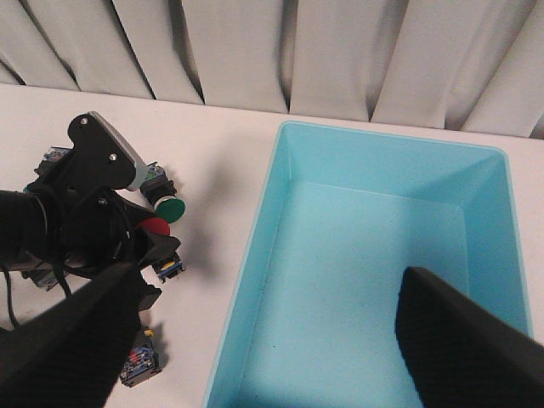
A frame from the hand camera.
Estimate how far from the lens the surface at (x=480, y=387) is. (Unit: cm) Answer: I'd say 7.8 cm.
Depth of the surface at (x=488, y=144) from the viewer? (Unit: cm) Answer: Maybe 56.5 cm.
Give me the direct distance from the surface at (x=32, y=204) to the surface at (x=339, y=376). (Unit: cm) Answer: Best guess: 31.0 cm.
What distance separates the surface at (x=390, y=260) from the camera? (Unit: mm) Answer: About 473 mm.
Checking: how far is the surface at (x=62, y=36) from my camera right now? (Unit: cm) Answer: Maybe 56.0 cm.
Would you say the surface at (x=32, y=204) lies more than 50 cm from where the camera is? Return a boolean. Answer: False
